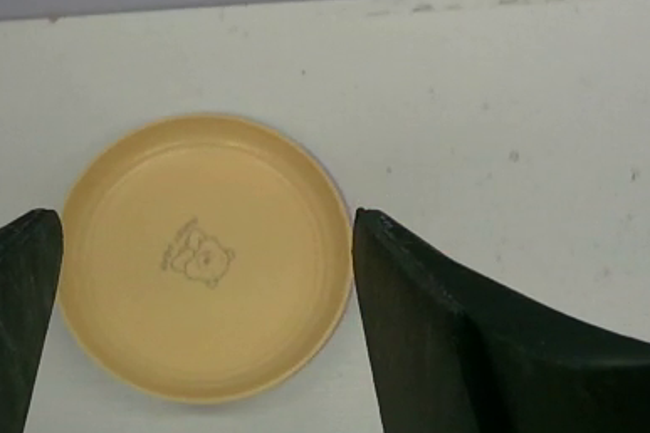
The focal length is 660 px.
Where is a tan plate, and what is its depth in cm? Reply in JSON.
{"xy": [209, 272], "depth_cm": 44.1}
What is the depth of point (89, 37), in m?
0.574
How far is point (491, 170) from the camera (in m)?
0.500
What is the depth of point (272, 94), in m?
0.538
